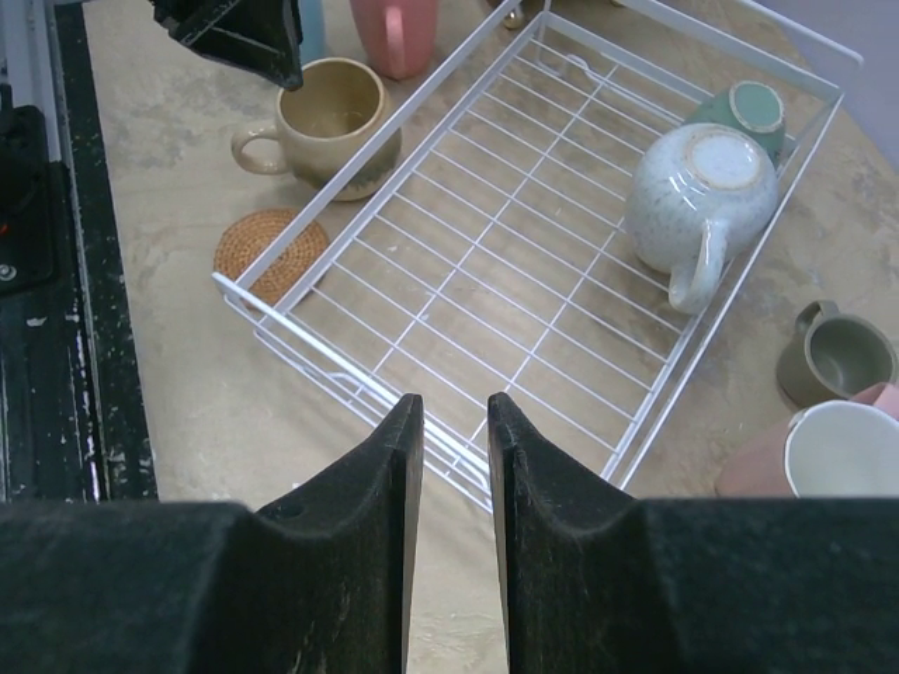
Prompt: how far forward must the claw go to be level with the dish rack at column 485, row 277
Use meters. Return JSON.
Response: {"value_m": 0.257}

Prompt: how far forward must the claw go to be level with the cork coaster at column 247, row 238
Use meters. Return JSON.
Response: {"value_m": 0.290}

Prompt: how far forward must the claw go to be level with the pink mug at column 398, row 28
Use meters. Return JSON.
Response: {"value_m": 0.412}

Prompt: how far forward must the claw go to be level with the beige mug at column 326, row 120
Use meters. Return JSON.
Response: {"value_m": 0.377}

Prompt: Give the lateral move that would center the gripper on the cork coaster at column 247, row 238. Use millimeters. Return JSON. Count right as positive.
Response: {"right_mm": -182}

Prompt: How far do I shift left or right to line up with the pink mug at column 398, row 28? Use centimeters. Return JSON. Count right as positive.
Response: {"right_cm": -4.9}

